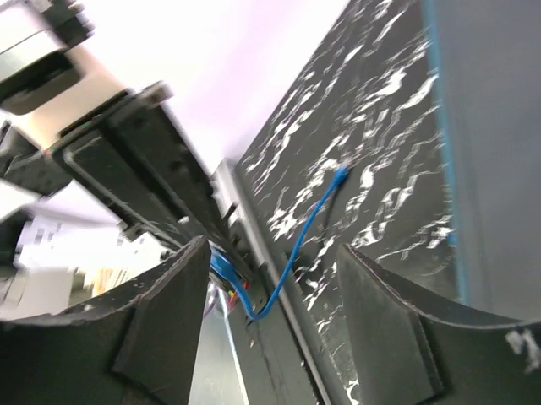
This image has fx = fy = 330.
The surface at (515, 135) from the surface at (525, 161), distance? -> around 2.6 centimetres
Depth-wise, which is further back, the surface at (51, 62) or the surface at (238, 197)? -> the surface at (238, 197)
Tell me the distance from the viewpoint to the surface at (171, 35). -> around 59.3 centimetres
